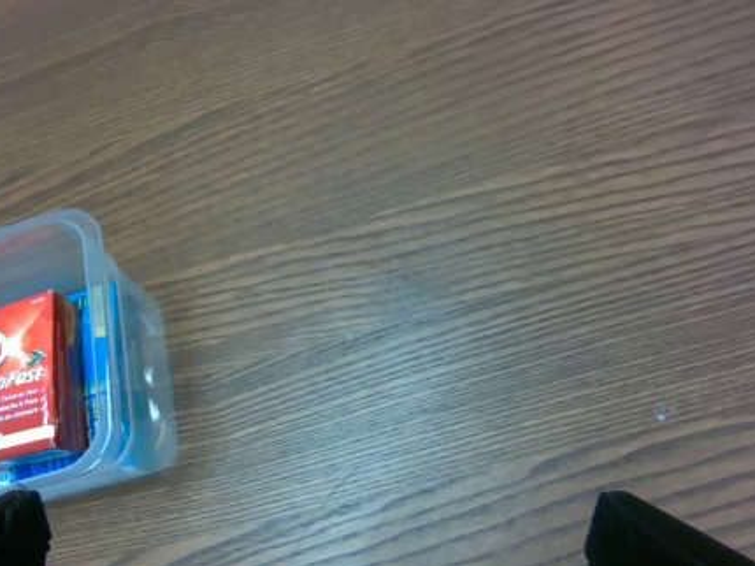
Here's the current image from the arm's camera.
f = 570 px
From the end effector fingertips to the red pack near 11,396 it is 0.248 meters.
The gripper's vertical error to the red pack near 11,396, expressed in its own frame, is 0.088 meters down.
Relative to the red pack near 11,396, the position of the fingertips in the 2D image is lower.
